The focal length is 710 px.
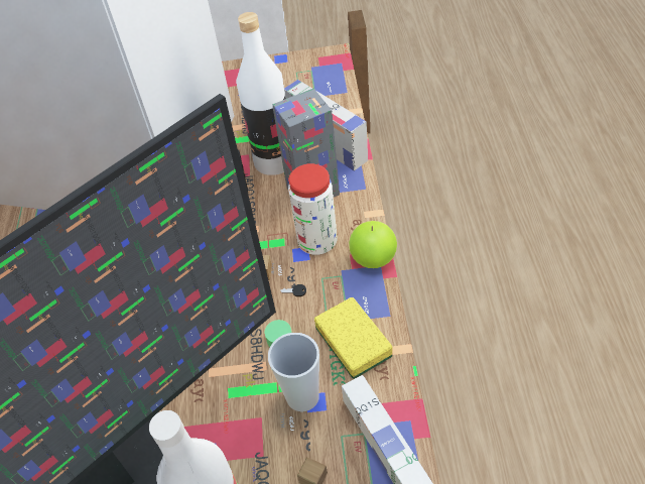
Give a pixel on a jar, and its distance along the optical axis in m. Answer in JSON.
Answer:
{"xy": [312, 209], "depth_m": 1.072}

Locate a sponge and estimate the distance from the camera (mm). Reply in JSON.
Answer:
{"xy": [353, 337], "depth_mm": 1028}

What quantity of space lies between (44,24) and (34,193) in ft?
1.297

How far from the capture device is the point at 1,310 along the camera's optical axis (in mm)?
606

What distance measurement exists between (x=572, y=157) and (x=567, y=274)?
49.1cm

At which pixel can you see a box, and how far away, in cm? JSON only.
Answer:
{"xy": [306, 134], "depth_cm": 110.8}

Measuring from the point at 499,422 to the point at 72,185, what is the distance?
1.224 metres

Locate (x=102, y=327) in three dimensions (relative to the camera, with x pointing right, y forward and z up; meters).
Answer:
(-0.222, 0.712, -0.086)

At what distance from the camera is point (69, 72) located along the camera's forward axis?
39.32 inches

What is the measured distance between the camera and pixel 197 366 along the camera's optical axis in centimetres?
87.9

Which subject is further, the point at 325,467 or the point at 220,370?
the point at 220,370

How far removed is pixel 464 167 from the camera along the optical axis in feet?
7.968

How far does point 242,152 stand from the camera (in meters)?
1.334

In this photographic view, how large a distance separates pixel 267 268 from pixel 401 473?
38.6 cm

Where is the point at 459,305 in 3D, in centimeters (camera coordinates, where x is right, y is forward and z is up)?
(39.3, 208.4, -18.2)

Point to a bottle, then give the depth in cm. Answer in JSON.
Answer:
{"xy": [259, 97], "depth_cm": 115.2}

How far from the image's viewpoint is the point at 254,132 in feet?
3.993

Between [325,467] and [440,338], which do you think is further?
[440,338]

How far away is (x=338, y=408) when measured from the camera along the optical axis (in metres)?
0.989

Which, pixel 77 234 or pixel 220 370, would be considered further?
pixel 220 370

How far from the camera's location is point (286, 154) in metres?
1.165
